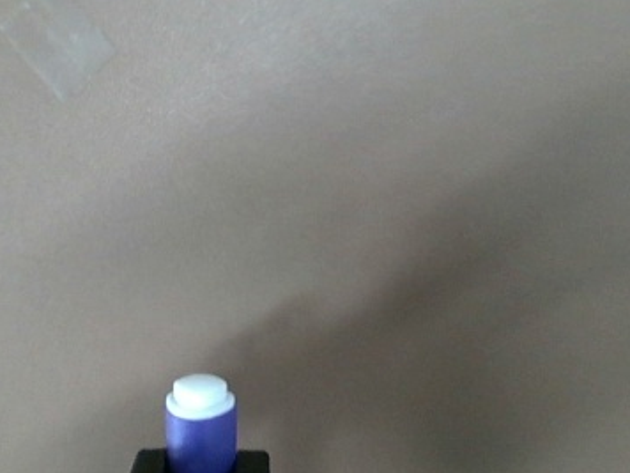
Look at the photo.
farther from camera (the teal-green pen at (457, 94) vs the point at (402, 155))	Not visible
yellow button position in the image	Not found
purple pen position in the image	(199, 447)
